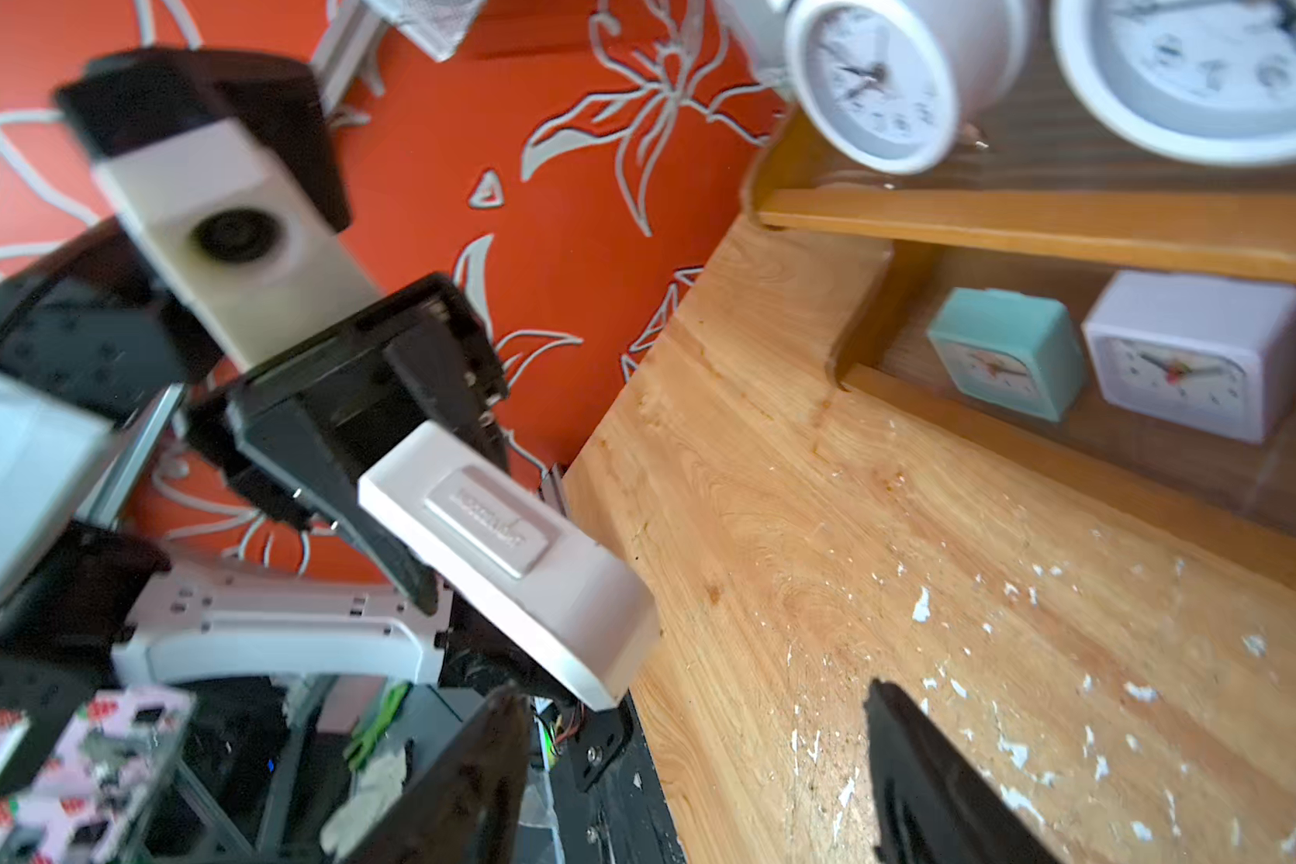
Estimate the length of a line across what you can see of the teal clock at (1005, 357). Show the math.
Real size ≈ 6.1 cm
Edges: (992, 402), (1023, 295)
Apparent size = √((1023 - 992)² + (402 - 295)²) = 111 px
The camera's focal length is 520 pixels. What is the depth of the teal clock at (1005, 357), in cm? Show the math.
Depth = focal length × real size / apparent size = 520 × 6.1 / 111 = 28.6 cm
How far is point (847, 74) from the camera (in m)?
0.225
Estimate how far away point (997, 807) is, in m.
0.065
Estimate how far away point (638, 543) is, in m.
0.546
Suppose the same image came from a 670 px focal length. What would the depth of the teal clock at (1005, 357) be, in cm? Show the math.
Depth = focal length × real size / apparent size = 670 × 6.1 / 111 = 36.8 cm
